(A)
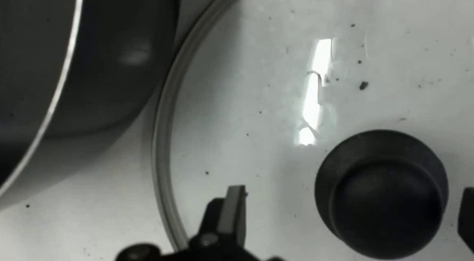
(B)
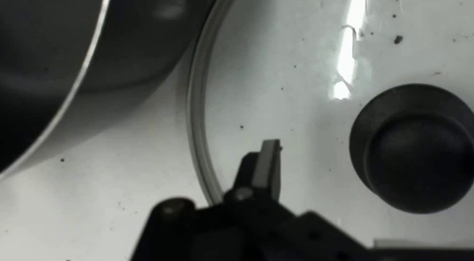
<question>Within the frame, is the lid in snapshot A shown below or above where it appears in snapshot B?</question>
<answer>below</answer>
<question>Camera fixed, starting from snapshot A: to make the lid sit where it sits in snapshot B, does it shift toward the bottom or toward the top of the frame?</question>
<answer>toward the top</answer>
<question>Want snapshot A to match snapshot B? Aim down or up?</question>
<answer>down</answer>
